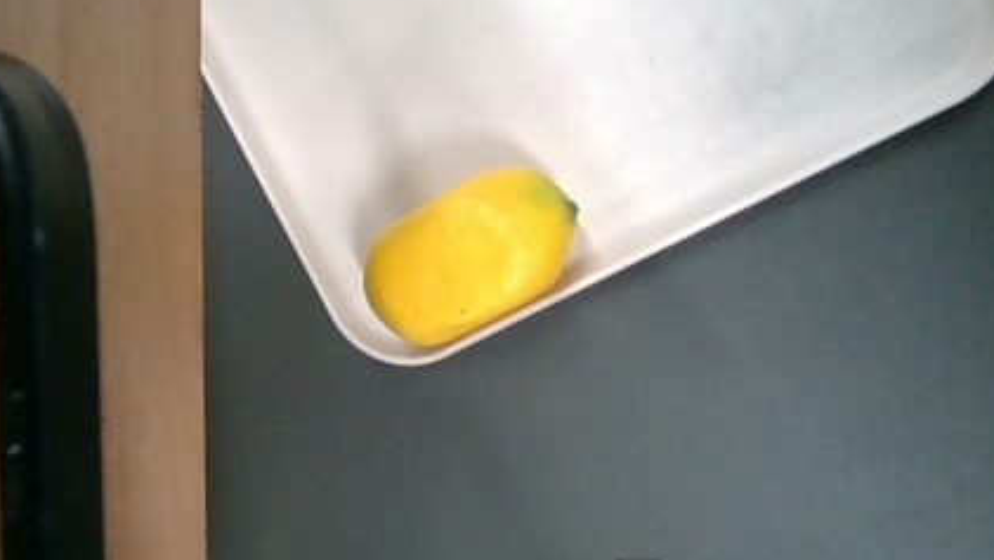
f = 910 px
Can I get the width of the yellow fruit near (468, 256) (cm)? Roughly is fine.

I'd estimate 5 cm.

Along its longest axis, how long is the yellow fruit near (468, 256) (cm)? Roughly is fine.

8 cm, roughly.

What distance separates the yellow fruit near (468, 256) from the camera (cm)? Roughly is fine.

Approximately 31 cm.

